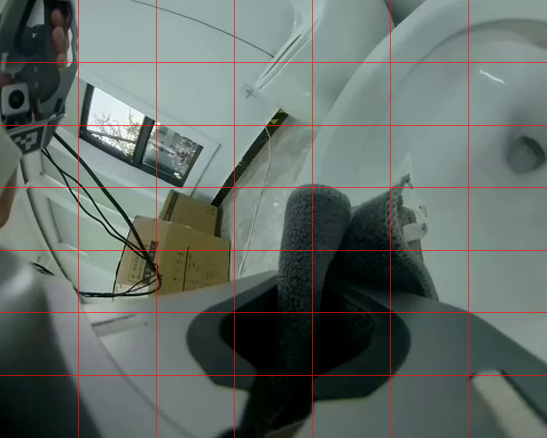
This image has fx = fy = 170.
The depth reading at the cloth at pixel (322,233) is 8.7 centimetres.
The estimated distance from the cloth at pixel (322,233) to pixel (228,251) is 126.7 centimetres.
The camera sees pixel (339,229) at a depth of 8.8 centimetres.
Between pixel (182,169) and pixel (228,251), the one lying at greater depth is pixel (182,169).
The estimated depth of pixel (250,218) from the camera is 120.1 centimetres.
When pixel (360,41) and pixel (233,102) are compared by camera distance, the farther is pixel (233,102).
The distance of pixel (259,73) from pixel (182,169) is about 126.7 centimetres.
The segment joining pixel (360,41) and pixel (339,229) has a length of 70.3 centimetres.
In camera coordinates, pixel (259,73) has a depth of 101.9 centimetres.
